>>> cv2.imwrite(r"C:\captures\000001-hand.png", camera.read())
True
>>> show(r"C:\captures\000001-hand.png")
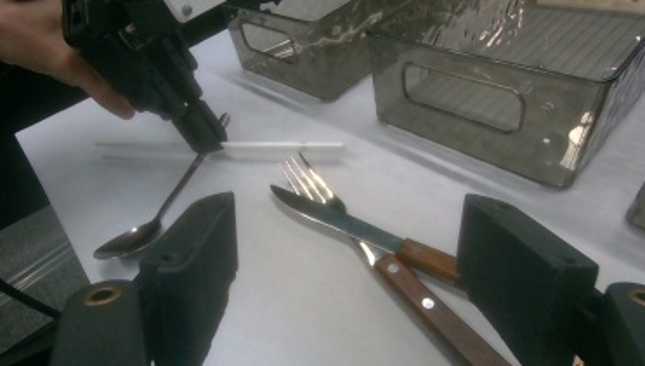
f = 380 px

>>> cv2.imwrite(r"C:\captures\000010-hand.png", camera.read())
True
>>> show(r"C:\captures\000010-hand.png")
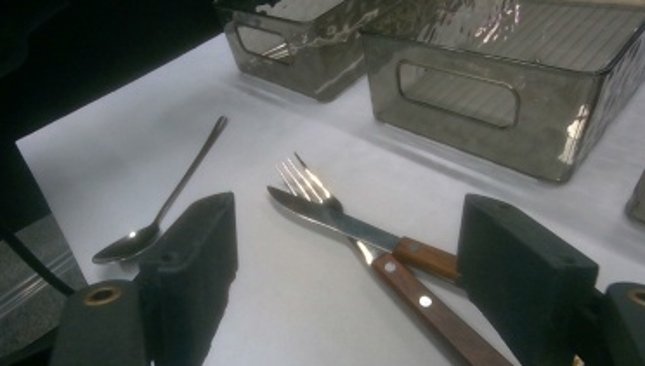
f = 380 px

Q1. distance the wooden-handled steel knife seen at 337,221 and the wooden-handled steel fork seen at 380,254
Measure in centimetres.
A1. 3.6

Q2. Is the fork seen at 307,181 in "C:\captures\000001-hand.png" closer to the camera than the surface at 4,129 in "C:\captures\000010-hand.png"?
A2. Yes.

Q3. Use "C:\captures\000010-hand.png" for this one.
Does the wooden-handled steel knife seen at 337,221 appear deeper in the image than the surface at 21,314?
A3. No.

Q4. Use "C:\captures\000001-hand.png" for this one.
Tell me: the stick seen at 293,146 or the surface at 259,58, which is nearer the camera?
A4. stick seen at 293,146

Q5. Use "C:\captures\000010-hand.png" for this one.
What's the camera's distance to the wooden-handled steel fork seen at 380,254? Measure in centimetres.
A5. 21.9

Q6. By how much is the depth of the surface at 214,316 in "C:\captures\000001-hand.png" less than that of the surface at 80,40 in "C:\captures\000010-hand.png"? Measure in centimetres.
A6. 89.9

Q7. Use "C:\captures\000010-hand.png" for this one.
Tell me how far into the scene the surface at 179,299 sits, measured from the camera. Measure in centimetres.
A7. 6.5

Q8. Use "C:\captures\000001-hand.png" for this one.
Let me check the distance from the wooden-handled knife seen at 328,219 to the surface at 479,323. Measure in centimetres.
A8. 10.4

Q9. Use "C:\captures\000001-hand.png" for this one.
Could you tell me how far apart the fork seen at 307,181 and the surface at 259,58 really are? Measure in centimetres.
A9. 17.9

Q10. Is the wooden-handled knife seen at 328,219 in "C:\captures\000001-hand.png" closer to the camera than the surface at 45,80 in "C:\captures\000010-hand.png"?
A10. Yes.

